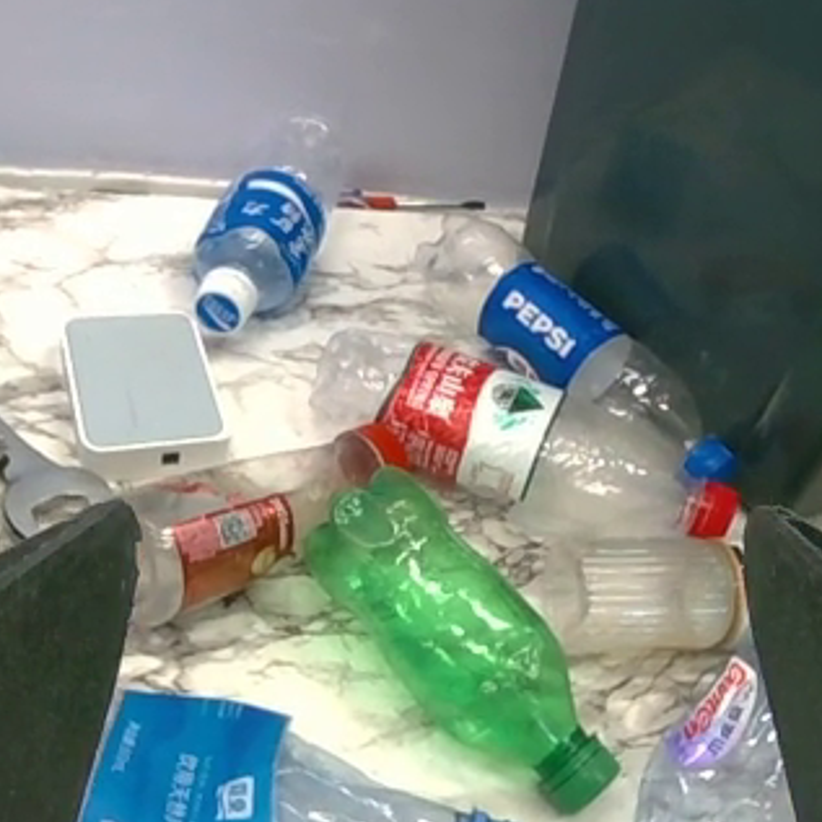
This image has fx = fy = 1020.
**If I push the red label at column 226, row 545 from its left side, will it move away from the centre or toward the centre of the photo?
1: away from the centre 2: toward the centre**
2

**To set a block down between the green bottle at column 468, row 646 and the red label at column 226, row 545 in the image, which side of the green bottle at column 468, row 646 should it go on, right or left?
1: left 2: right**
1

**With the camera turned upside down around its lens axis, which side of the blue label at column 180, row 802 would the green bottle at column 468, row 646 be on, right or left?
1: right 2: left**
2

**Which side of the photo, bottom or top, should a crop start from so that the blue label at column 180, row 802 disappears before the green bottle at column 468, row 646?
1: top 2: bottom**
2

